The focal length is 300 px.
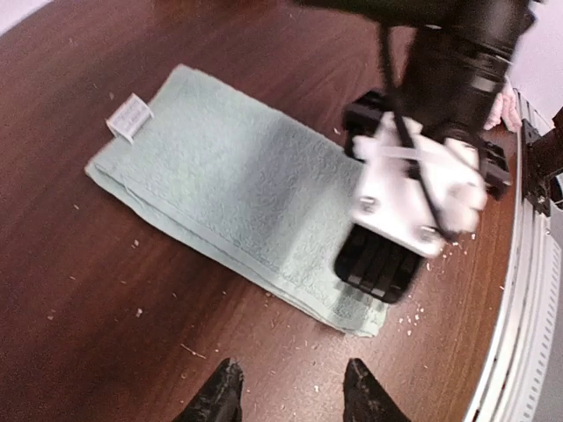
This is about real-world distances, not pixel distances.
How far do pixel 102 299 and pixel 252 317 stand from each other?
0.345 ft

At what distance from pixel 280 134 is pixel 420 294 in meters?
0.179

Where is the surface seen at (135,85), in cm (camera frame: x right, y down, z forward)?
(-14.2, -12.5, 23.1)

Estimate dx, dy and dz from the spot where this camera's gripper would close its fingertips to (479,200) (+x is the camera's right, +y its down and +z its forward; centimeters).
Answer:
(7.5, -6.1, 0.9)

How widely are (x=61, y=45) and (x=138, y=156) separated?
20.8cm

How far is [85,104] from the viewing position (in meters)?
0.212

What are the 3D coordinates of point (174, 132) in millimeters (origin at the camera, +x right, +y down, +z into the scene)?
(-91, -70, 216)

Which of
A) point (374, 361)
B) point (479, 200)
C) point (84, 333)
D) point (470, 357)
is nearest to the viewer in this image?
point (479, 200)

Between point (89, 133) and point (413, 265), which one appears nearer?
point (413, 265)

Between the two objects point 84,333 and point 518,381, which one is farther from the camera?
point 518,381

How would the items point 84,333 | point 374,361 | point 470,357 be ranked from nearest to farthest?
point 84,333
point 374,361
point 470,357

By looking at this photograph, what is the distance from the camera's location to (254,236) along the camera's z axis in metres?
0.209

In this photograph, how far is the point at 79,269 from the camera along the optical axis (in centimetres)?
17.0

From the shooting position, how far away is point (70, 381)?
0.141 m

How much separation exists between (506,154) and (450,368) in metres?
0.322

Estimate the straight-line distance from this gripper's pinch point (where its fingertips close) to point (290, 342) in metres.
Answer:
0.104

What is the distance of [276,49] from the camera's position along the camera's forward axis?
0.292 m

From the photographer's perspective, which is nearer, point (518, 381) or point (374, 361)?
point (374, 361)

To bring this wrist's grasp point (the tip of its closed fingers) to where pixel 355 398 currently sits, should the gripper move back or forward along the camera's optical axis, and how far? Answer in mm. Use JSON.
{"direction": "back", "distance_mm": 25}

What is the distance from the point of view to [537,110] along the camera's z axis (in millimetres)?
470

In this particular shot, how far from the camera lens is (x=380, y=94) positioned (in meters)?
0.181

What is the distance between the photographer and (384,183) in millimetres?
113

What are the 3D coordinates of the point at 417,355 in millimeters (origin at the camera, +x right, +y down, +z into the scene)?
(106, 112, 211)

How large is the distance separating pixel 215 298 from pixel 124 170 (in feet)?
0.387

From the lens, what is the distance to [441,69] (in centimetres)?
12.0

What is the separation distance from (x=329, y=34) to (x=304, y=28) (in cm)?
3.3

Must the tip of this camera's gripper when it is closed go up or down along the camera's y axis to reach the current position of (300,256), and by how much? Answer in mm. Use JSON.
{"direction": "up", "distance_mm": 27}
